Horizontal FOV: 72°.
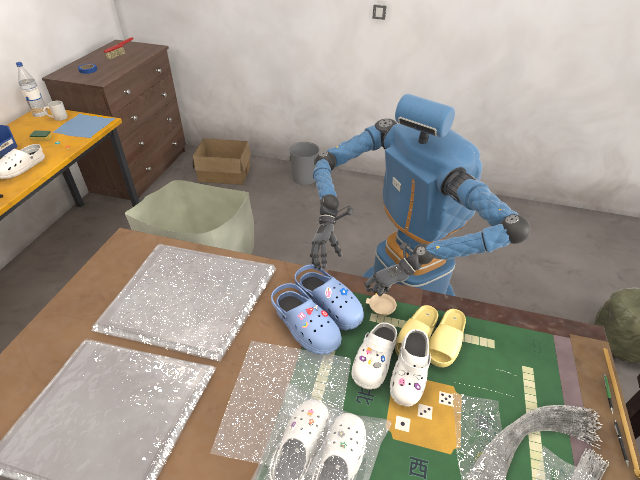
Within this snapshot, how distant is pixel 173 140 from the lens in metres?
3.635

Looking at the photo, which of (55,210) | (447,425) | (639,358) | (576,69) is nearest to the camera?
(447,425)

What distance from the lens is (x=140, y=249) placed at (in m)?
1.853

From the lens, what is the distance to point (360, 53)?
10.085ft

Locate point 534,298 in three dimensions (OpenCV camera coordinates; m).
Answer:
(1.317, 0.359, 2.695)

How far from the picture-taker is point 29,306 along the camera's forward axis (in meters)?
2.563

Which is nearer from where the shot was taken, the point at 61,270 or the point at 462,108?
the point at 61,270

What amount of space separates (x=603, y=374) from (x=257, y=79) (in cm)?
294.4

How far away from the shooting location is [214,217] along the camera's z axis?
2.745 m

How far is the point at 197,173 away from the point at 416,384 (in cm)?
268.7

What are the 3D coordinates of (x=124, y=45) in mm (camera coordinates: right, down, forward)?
(-1462, -1455, 3283)

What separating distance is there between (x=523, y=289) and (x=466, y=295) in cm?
37.7

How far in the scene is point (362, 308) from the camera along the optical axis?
156.9cm

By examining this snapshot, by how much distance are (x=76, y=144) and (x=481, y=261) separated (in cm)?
258.1

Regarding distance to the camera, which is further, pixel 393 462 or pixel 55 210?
pixel 55 210

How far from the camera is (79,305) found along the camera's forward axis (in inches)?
63.87

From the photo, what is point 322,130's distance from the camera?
3.540 m

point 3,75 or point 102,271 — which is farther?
point 3,75

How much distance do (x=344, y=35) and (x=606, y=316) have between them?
7.811 feet

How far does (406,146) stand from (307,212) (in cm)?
155.5

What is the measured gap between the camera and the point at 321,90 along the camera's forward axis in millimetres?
3324

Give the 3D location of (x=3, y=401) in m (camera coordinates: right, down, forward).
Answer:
(-0.966, 0.493, 1.339)

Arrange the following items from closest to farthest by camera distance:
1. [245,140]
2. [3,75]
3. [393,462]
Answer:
1. [393,462]
2. [3,75]
3. [245,140]
